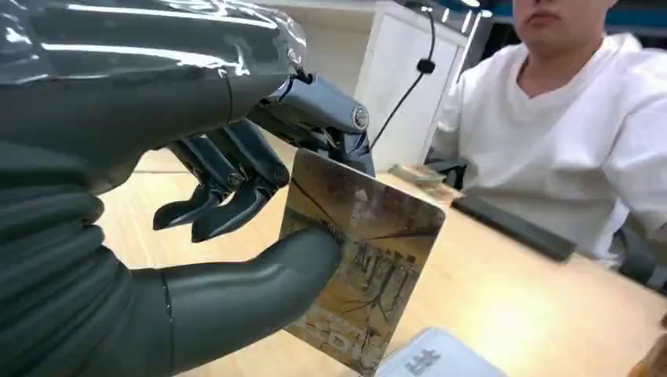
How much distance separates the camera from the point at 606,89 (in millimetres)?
560

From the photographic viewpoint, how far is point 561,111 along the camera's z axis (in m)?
0.602
